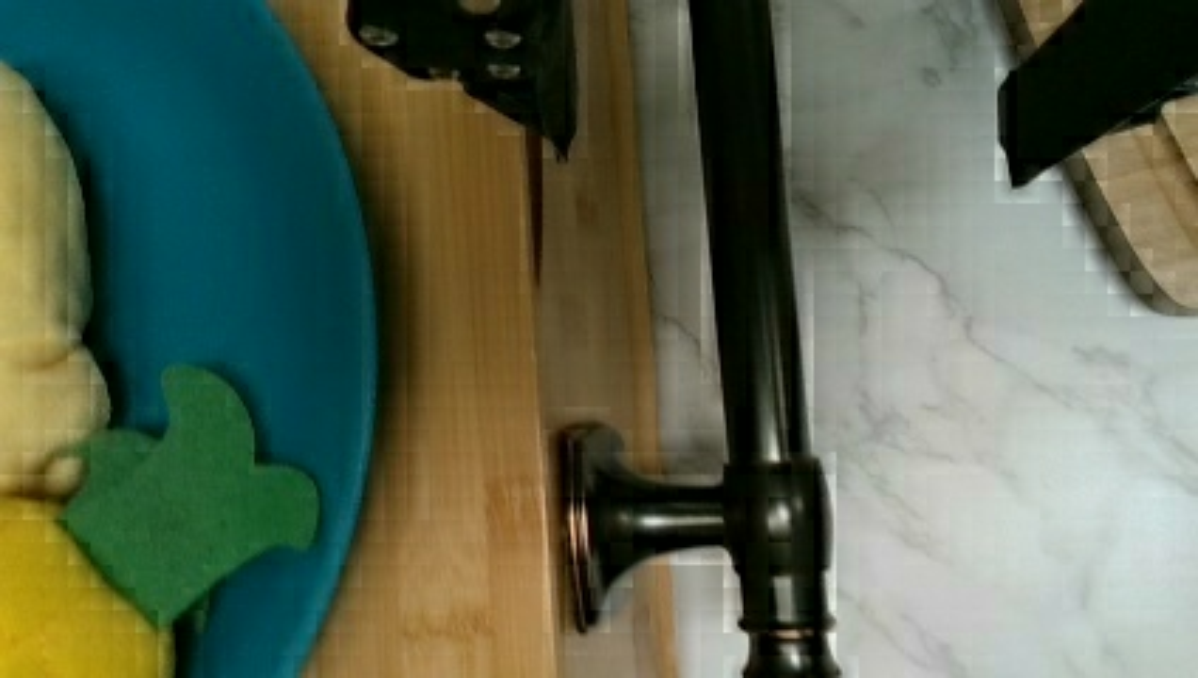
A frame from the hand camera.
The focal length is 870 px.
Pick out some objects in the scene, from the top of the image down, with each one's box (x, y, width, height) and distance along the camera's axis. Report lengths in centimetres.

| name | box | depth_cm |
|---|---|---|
| blue plate | [0, 0, 376, 678] | 21.2 |
| wooden board | [1000, 0, 198, 314] | 26.7 |
| wooden board | [271, 0, 401, 678] | 19.8 |
| cream plush toy | [0, 65, 110, 432] | 19.6 |
| green felt leaf | [62, 367, 257, 260] | 18.7 |
| yellow plush toy | [0, 497, 172, 181] | 16.8 |

